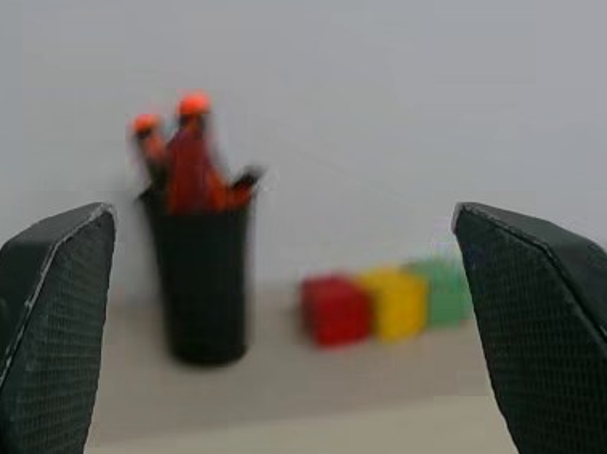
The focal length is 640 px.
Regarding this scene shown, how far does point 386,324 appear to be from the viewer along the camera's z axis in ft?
1.63

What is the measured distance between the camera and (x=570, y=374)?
75mm

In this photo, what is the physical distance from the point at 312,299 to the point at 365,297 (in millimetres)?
40

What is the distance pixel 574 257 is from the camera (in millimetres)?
79

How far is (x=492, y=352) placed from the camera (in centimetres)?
9.8

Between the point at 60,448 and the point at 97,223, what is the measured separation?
0.104 feet

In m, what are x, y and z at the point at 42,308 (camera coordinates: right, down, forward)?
(-0.029, 0.009, 0.068)

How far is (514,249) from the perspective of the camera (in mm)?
87

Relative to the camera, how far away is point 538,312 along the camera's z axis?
8.1 cm

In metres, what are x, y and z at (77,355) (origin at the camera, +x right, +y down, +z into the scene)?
(-0.029, 0.017, 0.081)

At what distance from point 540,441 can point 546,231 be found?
26 millimetres

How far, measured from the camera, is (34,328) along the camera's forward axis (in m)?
0.07

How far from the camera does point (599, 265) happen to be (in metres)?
0.08

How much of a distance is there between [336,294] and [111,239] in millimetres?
389

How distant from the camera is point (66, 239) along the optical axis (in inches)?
3.08

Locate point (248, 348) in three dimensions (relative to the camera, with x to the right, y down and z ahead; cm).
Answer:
(-4.2, 9.1, 48.6)
